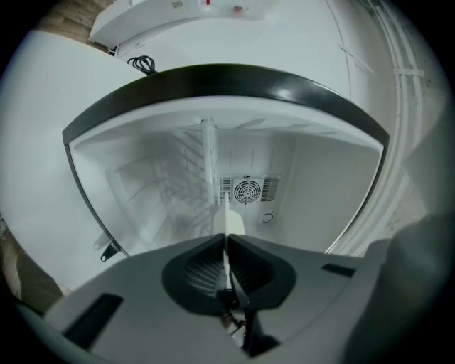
Measured from the camera, the round fan vent is 30.7 cm away.
For the round fan vent, the width is 8.2 cm.
